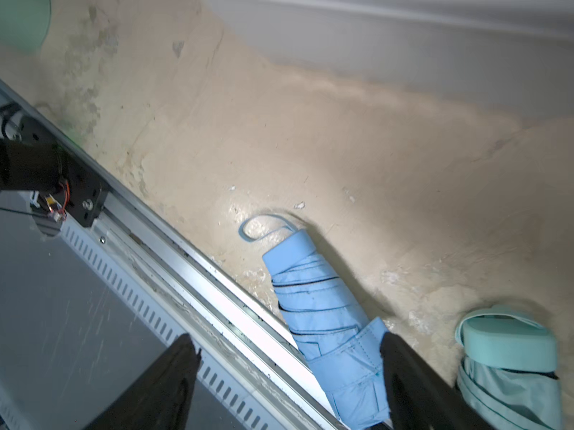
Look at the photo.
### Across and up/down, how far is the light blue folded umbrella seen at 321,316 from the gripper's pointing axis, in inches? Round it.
The gripper should go 1 in right and 3 in down.

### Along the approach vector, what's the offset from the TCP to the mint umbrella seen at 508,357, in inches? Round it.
Approx. 2 in.

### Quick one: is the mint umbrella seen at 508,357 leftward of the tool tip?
no

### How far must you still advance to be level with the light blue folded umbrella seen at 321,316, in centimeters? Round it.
9 cm ahead.

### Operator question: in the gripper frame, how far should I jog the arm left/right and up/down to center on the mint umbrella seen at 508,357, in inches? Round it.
To line the gripper up with the mint umbrella seen at 508,357 in its own frame, it should move 6 in right and 3 in down.

